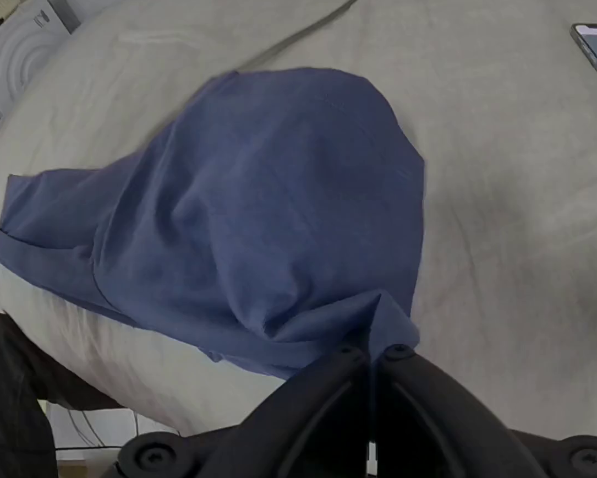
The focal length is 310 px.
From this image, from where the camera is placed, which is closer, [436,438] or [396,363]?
[436,438]

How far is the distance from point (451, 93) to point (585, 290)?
0.15m

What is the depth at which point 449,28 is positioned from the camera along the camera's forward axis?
8.00 inches

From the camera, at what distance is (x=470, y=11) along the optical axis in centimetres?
20.3

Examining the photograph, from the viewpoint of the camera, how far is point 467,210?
14.5cm

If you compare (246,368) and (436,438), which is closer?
(436,438)

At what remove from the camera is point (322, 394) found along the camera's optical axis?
7.5 centimetres

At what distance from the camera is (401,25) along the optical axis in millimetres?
224

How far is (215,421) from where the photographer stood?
166 millimetres

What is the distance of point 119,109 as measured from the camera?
34.2cm

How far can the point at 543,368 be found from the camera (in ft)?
0.34

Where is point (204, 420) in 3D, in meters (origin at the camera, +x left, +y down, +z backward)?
(0.062, 0.110, -0.169)

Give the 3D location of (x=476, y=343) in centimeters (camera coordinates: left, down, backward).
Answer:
(-7.7, 5.1, -12.1)

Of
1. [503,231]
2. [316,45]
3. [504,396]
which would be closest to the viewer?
[504,396]

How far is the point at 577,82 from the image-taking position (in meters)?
0.14

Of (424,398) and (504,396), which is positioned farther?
(504,396)

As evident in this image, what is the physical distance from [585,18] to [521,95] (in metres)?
0.16

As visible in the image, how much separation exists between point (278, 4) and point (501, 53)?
0.28 meters

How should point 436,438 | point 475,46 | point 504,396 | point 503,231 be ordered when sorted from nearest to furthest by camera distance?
point 436,438 → point 504,396 → point 503,231 → point 475,46

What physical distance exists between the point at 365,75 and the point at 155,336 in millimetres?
240

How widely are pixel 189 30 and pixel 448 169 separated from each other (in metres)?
0.42

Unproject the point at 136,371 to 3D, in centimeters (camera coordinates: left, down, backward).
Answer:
(11.9, 9.4, -19.7)

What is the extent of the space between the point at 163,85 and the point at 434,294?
0.35 metres
